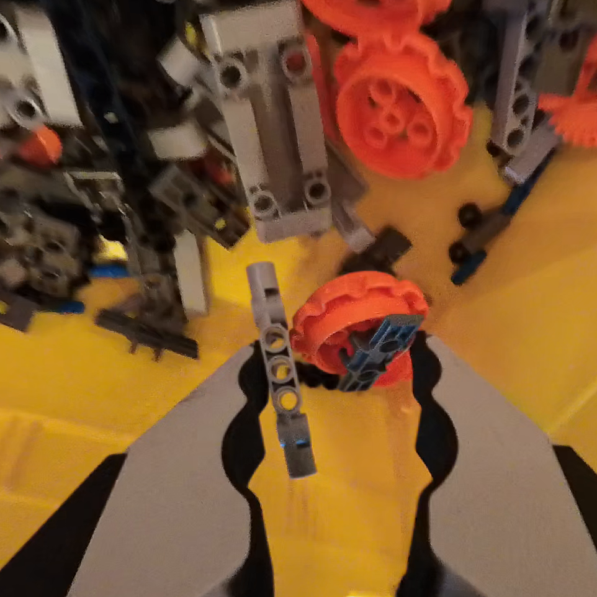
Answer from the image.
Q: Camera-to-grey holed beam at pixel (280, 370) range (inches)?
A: Approx. 5.2 in
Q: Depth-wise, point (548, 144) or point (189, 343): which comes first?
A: Point (548, 144)
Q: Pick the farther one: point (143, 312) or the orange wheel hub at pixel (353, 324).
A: Point (143, 312)
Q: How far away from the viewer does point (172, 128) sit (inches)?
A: Approx. 5.6 in
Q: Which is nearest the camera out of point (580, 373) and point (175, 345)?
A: Point (580, 373)
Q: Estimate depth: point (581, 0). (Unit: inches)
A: Approx. 4.6 in
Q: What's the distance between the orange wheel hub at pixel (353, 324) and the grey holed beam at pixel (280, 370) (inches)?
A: Approx. 1.0 in
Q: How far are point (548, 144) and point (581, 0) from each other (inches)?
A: Approx. 1.4 in
